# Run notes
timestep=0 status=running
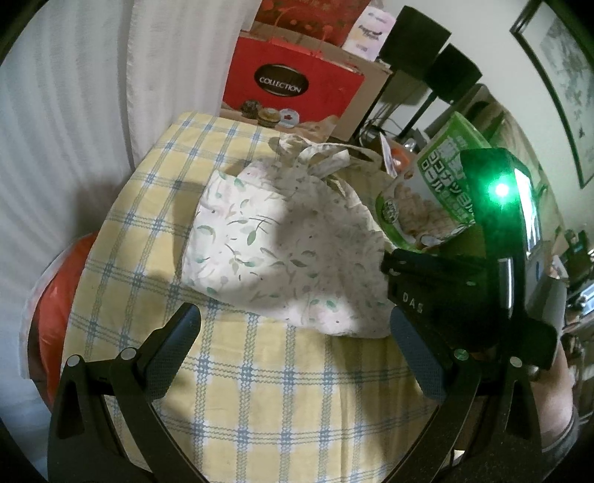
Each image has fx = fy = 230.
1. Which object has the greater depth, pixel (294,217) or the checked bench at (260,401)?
pixel (294,217)
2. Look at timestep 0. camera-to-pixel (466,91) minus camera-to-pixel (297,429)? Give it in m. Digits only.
0.44
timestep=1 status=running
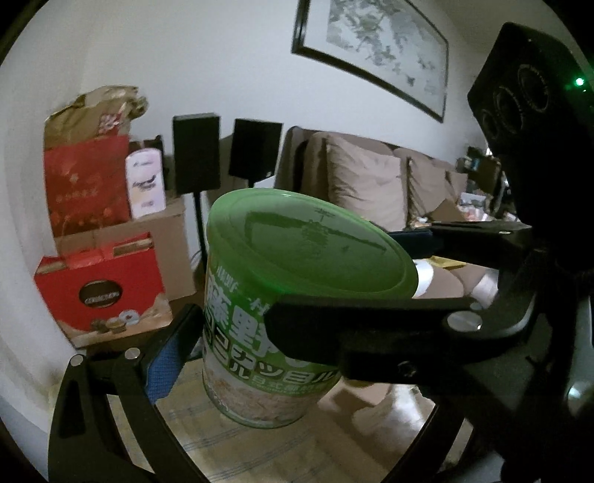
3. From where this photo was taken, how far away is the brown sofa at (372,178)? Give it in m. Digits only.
0.95
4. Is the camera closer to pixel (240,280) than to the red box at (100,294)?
yes
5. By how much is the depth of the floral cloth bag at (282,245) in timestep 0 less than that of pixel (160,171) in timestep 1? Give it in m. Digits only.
0.31
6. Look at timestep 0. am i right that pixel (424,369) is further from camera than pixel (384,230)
no
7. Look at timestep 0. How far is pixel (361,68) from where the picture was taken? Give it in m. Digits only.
0.43
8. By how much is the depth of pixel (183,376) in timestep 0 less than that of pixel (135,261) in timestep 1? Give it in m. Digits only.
0.28
